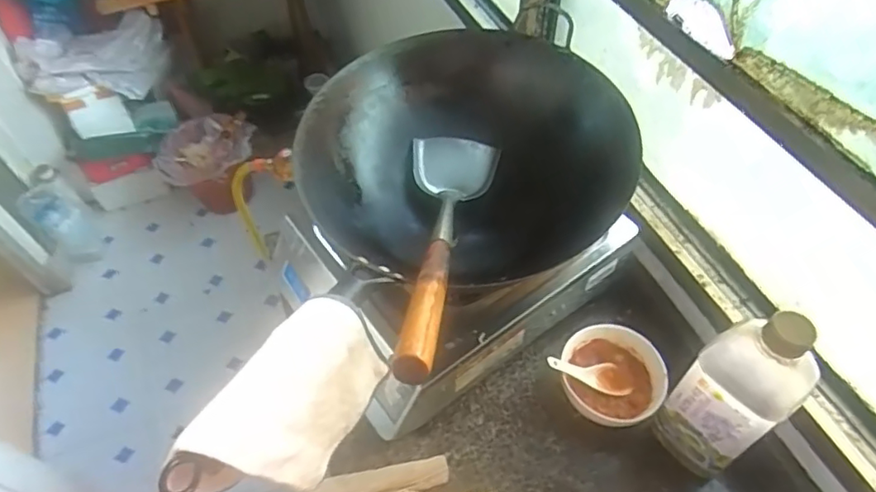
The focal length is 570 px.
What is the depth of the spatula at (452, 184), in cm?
53.8
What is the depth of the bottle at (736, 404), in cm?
54.0
